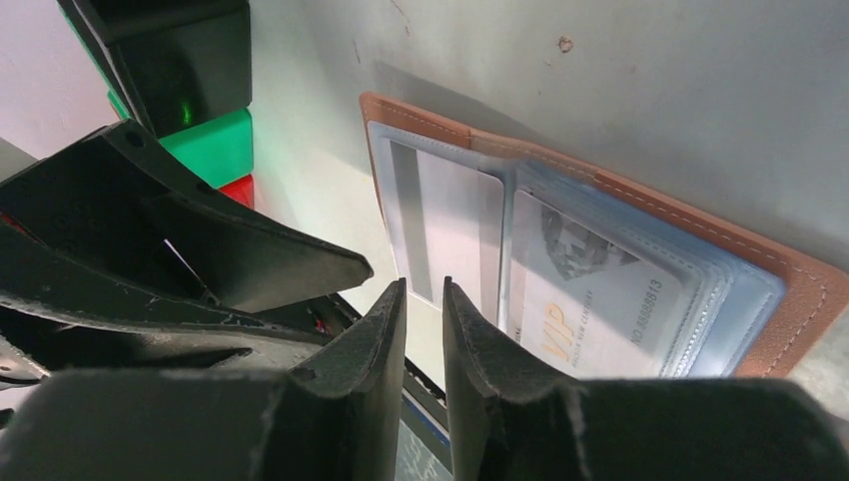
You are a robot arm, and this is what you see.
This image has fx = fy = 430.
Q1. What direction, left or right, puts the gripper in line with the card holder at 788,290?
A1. Right.

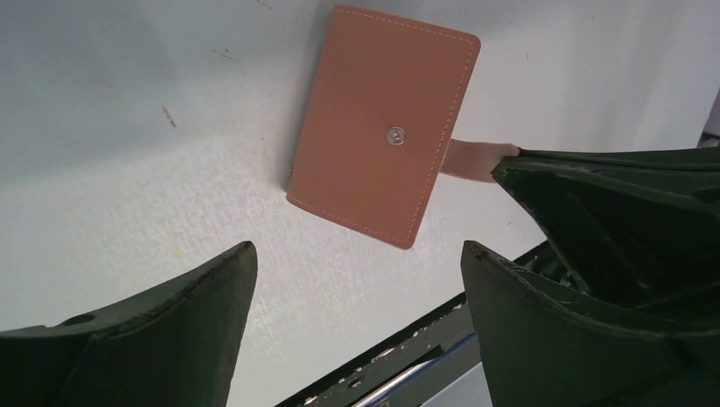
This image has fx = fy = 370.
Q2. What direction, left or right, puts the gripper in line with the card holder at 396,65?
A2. Right.

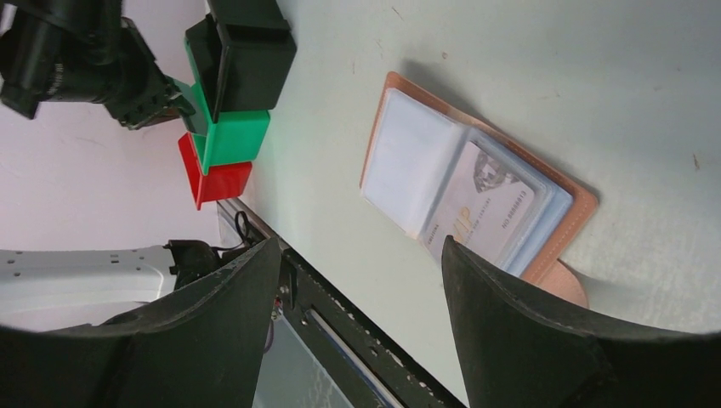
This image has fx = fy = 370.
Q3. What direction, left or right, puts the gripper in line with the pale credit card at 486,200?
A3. Right.

